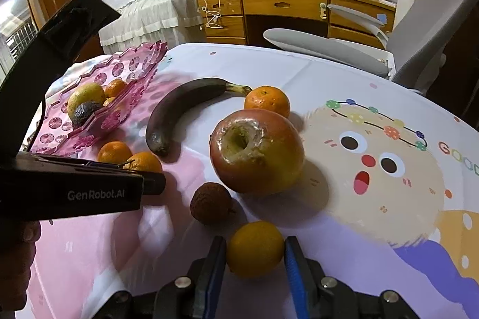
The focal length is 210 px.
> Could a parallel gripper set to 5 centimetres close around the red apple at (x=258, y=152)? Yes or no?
No.
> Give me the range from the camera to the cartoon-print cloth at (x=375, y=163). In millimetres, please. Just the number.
176
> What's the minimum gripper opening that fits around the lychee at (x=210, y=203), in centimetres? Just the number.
3.0
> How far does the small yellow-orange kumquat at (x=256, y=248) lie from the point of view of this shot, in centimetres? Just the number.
11.4
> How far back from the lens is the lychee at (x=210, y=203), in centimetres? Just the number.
14.4
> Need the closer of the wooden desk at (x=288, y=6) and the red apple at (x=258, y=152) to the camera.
red apple
